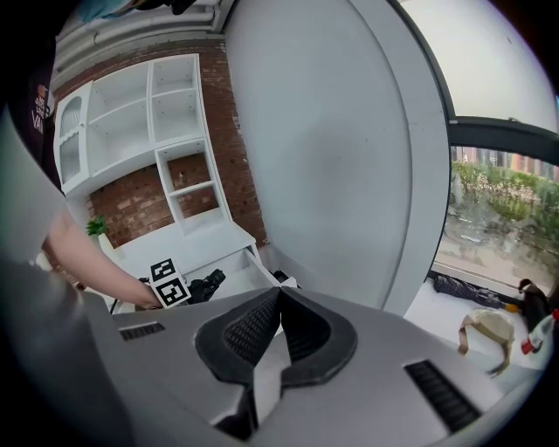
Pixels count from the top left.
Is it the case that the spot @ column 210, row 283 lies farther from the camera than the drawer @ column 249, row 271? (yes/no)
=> No
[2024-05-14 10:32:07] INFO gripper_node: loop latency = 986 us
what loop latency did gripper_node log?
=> It logged a loop latency of 986 us.
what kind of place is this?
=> It's an indoor room with a brick wall, white shelving and a large window.
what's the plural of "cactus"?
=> Cacti (or cactuses)
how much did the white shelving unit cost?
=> I can't tell the shelving unit's price from a photo.
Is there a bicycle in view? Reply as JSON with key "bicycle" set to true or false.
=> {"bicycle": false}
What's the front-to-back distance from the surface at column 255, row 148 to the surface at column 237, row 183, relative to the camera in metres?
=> 0.176m
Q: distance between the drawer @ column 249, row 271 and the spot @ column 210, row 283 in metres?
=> 0.191m
